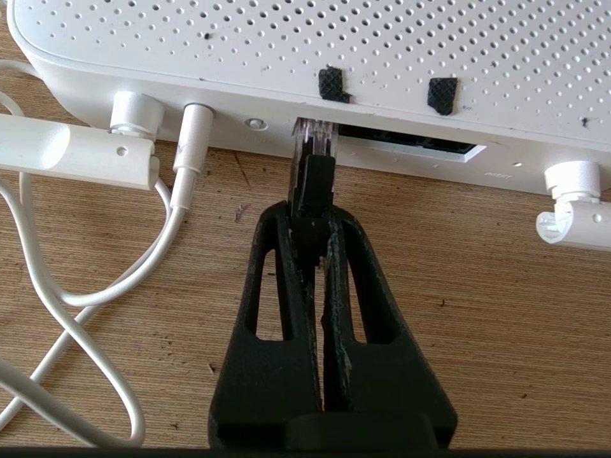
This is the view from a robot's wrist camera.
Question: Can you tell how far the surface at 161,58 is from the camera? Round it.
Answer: 11 centimetres.

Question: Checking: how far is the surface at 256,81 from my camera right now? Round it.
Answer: 11 centimetres.

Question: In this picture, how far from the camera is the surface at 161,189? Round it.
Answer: 13 centimetres.

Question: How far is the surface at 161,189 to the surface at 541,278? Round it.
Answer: 13 centimetres.

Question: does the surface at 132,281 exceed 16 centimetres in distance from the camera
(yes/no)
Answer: No.

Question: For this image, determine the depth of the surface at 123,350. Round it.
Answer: 12 centimetres.

